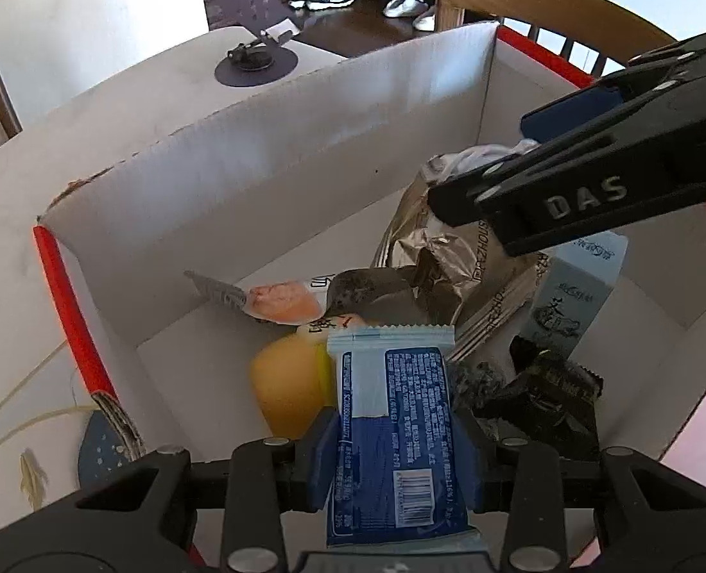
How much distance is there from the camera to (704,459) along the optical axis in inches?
8.04

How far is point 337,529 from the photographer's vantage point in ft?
0.40

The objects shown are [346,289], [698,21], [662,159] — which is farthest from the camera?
[698,21]

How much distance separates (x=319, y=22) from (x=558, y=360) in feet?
7.75

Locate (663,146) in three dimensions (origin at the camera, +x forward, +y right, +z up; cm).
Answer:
(7.5, 5.9, 2.8)

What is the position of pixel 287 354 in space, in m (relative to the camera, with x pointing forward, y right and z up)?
(0.200, -0.028, -0.028)

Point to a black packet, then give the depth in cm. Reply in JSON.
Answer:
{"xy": [547, 397], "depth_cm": 18.9}

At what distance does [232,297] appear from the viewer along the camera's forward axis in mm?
218

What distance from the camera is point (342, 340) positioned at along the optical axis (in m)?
0.17

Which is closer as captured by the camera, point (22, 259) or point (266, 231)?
point (266, 231)

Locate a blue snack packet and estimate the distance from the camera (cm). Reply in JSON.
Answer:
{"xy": [393, 390], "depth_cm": 15.6}

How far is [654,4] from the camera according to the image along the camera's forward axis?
1221 millimetres

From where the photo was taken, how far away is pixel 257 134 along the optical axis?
220 mm

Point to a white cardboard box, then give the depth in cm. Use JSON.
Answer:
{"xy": [297, 147], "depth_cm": 24.1}

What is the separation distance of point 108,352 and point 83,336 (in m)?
0.01

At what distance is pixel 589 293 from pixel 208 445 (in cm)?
19.6

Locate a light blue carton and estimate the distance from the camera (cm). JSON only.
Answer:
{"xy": [583, 288], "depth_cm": 19.6}

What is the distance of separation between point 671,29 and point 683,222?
1.64 meters

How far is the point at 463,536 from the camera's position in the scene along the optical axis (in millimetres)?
119

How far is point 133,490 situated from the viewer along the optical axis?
0.264 ft

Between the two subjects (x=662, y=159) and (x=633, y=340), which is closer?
(x=662, y=159)
